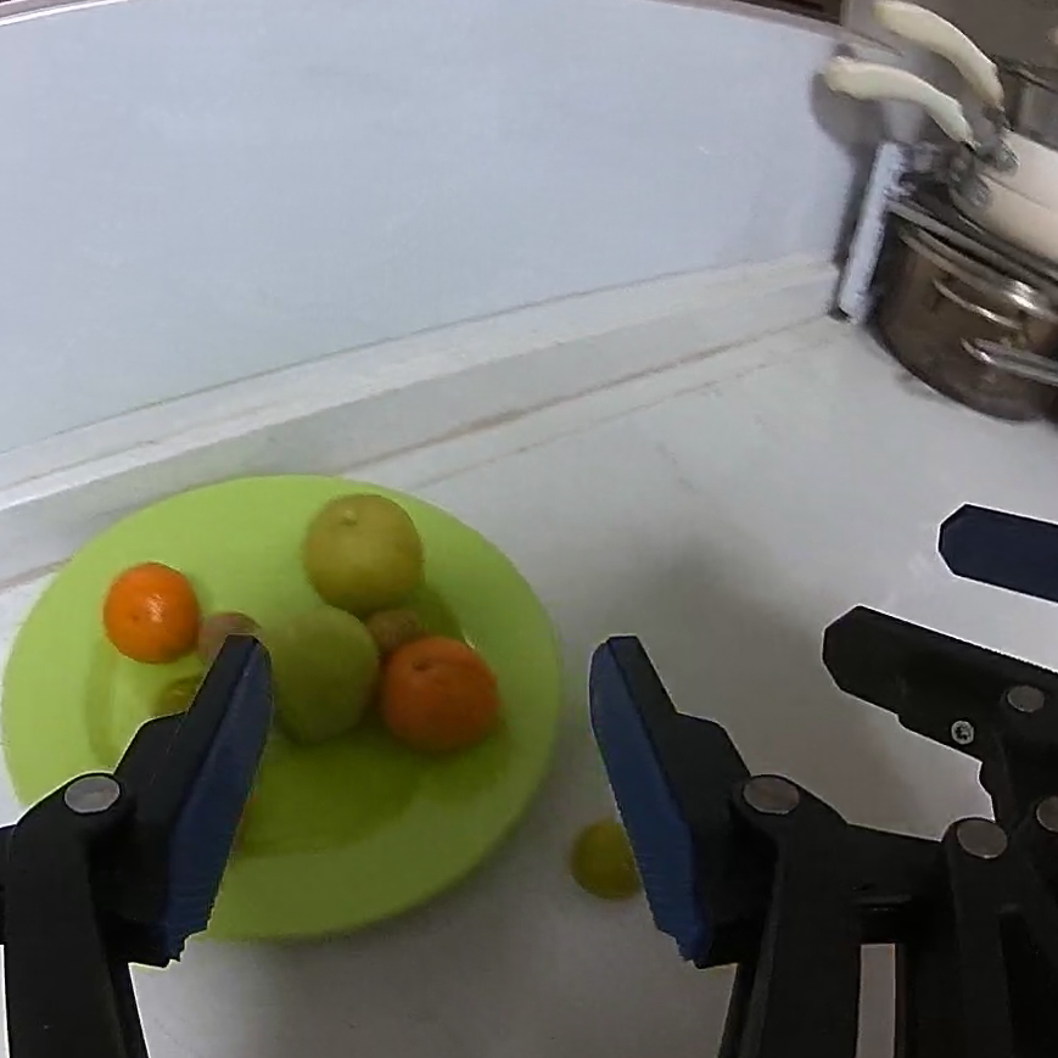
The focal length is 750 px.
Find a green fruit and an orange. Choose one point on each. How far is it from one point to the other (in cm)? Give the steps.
Green fruit: at (362, 544), depth: about 29.0 cm
Orange: at (436, 692), depth: about 24.5 cm
Offset in the image plane: about 5.4 cm
Depth offset = 29.0 - 24.5 = 4.5 cm
Total distance = sqrt(offset in the image plane^2 + depth offset^2) = sqrt(5.4^2 + 4.5^2) = 7.0 cm
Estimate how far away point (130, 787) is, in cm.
7.9
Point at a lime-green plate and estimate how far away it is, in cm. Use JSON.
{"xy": [354, 829], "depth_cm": 23.4}
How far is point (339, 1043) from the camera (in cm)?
17.8
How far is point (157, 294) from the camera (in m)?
0.30
